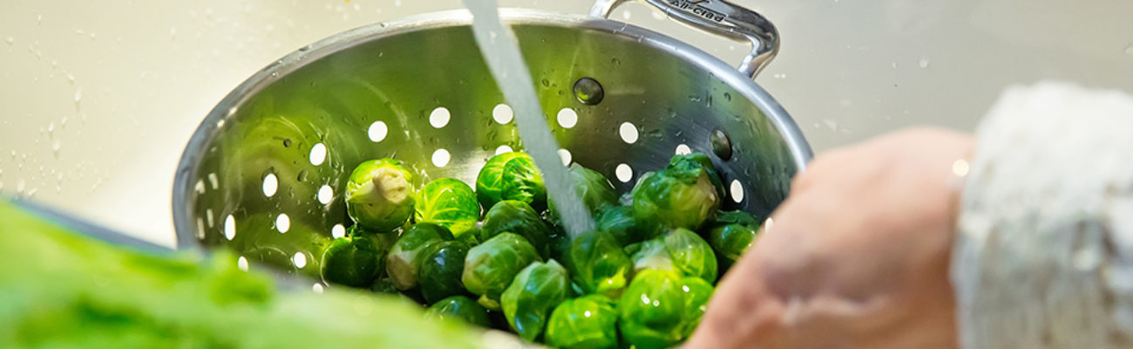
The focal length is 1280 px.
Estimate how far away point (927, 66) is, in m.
0.623
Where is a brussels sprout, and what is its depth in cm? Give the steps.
Location: (675, 197)
Edges: (634, 200), (720, 196)
Size in pixels = √((720 − 634)² + (200 − 196)²) = 86 px
Physical size ≈ 3.5 cm
Distance from the camera = focal length × physical size ÷ size in pixels = 1280 × 3.5 ÷ 86 = 52.1 cm
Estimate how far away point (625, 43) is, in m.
0.520
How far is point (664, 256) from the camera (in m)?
0.507
